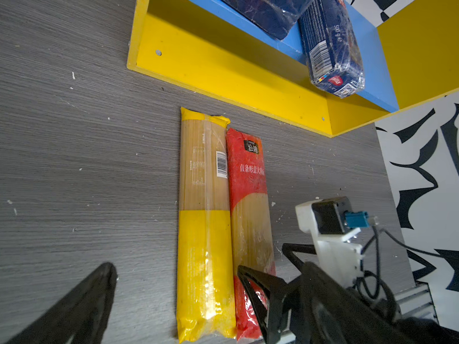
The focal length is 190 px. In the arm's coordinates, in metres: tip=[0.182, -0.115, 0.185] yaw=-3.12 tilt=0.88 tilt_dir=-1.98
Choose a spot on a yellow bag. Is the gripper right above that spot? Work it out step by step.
Yellow bag: at (205, 308)
Going straight down, the gripper lands at: (140, 248)
Offset right in the image: about 0.080 m
Offset up in the image: about -0.067 m
Image right, in the arm's axes = (cos(yaw), sin(yaw)) = (cos(-3.12), sin(-3.12)) = (-1.000, -0.022)
Image up, in the arm's axes = (-sin(yaw), cos(yaw)) = (0.022, -1.000)
Move = offset right * image right + offset up * image up = 0.080 * (-1.000, -0.022) + (-0.067) * (0.022, -1.000) = (-0.081, 0.065) m
New position = tip + move = (0.182, -0.115) + (-0.081, 0.065) = (0.101, -0.050) m
Length of the move = sqrt((-0.081)^2 + 0.065^2) = 0.104 m
Lined up (within 0.02 m)? 0.104 >= 0.02, so no
